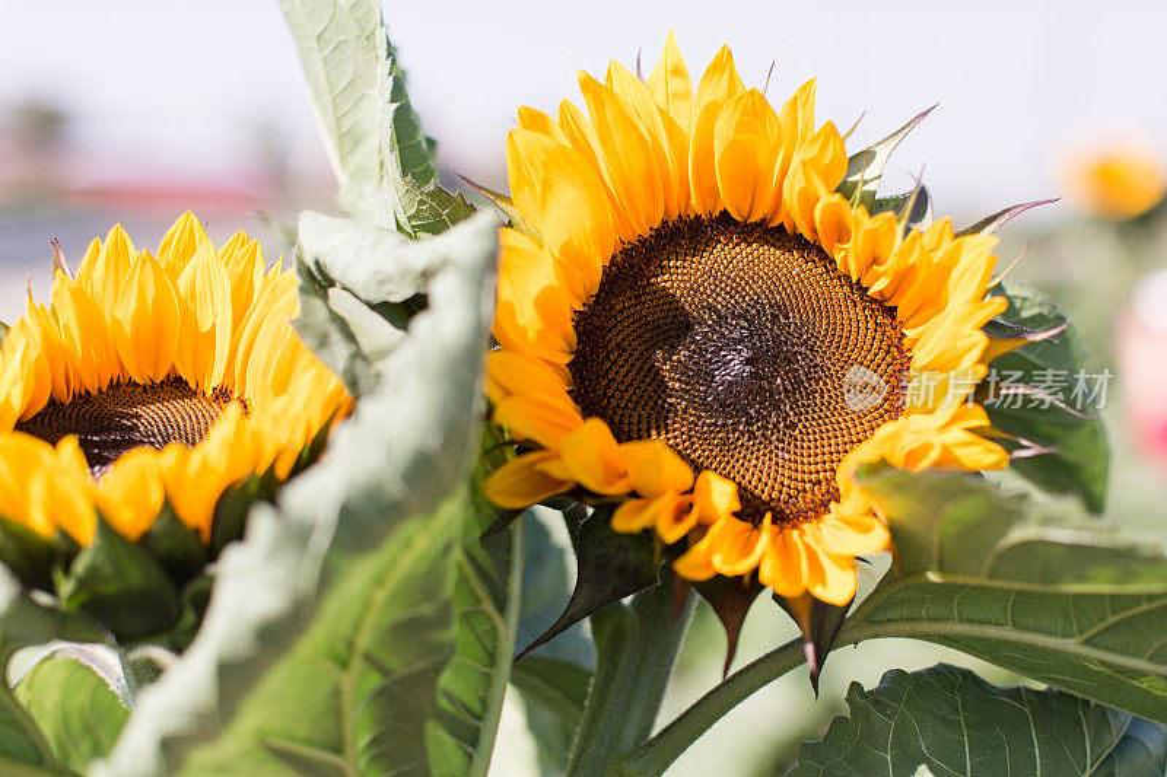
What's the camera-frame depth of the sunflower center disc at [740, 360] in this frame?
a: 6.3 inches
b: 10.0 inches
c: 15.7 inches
c: 15.7 inches
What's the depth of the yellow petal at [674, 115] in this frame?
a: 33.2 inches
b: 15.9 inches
b: 15.9 inches
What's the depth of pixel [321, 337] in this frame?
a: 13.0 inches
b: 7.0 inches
a: 13.0 inches
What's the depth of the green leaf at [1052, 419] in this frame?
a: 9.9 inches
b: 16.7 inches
b: 16.7 inches
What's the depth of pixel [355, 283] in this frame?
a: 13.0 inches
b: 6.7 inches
a: 13.0 inches
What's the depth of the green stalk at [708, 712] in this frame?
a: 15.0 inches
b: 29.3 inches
a: 15.0 inches
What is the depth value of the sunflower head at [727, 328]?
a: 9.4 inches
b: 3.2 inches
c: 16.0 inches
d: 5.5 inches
c: 16.0 inches
